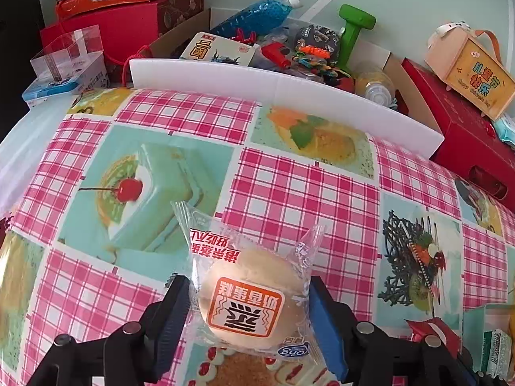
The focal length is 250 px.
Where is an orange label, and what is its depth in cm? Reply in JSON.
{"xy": [243, 308], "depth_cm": 10.3}
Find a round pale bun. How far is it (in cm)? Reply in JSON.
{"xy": [261, 267], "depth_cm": 10.7}
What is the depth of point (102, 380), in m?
0.113
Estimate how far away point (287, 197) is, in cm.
18.2
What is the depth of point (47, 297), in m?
0.131
